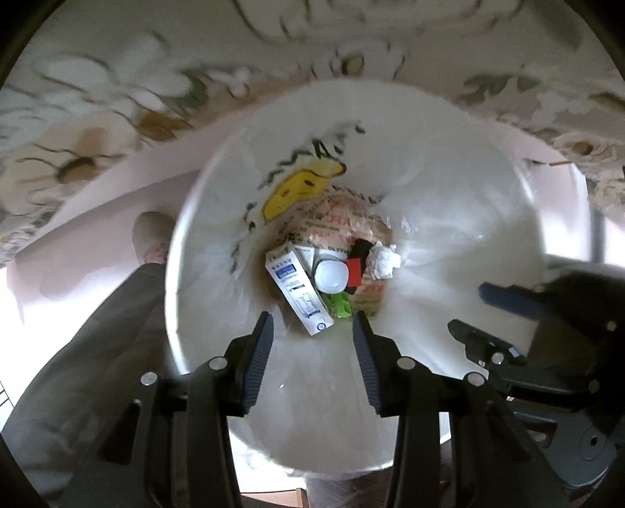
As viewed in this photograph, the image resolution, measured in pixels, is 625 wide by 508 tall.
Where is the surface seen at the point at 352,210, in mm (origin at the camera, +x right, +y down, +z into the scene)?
(56, -73, 349)

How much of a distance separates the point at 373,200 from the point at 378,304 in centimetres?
16.0

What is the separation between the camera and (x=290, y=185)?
0.21 metres

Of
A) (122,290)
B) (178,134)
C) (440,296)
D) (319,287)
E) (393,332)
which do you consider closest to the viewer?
(178,134)

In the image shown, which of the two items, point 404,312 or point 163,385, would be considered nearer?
point 163,385

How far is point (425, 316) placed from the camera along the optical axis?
0.26 meters

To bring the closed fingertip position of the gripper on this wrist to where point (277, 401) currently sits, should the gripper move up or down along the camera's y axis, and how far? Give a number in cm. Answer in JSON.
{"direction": "down", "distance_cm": 7.6}

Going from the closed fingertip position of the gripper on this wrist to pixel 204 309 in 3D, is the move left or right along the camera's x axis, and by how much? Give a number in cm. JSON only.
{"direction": "left", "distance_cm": 6.3}

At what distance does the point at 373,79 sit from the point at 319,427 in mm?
228

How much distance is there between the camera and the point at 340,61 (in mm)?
74

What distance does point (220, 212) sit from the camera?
0.12m

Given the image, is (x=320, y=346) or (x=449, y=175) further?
(x=320, y=346)

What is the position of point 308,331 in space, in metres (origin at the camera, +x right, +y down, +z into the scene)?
(-0.009, 0.096, 0.312)

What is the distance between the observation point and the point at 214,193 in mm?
97

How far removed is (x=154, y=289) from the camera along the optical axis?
0.22m

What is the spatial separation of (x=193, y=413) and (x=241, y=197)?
11.9 cm

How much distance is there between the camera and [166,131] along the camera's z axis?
0.08 metres

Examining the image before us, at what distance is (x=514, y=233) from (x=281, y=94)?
0.18 meters

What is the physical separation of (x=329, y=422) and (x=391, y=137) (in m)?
0.22

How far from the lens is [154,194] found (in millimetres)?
320

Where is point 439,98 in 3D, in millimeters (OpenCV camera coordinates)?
(63, -82, 89)

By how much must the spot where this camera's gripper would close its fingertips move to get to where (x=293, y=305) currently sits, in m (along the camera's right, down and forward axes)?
(-0.026, 0.022, 0.164)

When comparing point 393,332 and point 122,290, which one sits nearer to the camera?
point 122,290

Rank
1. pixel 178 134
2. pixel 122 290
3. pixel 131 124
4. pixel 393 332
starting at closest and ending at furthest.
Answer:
pixel 131 124
pixel 178 134
pixel 122 290
pixel 393 332

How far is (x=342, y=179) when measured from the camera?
0.807 feet

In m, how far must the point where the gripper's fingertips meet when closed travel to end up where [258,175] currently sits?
0.09

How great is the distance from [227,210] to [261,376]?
8.9cm
